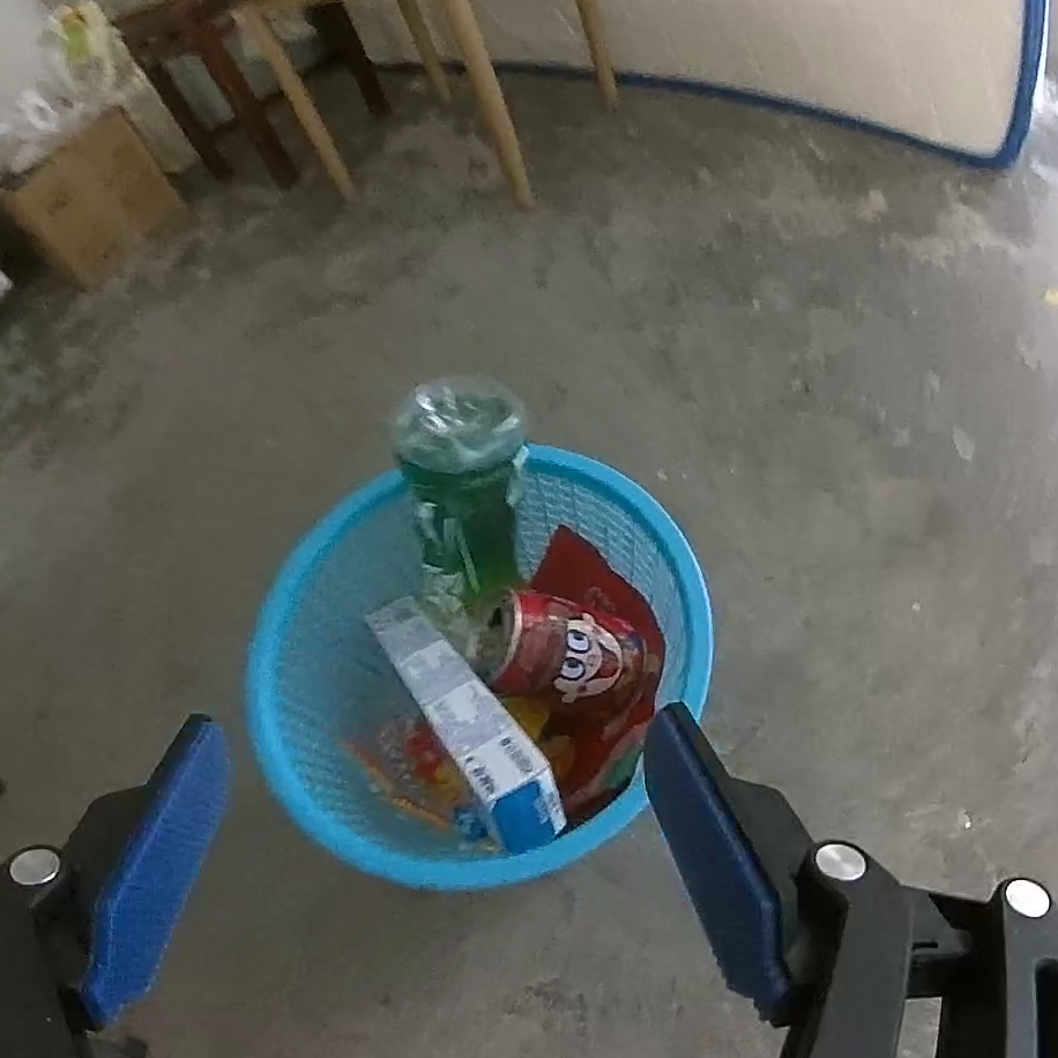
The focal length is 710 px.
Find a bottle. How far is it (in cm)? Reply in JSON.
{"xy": [461, 430], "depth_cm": 34.5}
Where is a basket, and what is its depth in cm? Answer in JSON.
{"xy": [320, 680], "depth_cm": 43.7}
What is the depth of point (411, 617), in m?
0.444
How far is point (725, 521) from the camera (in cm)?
56.8
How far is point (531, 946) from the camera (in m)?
0.448
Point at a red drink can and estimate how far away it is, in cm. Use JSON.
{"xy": [551, 649], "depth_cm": 37.3}
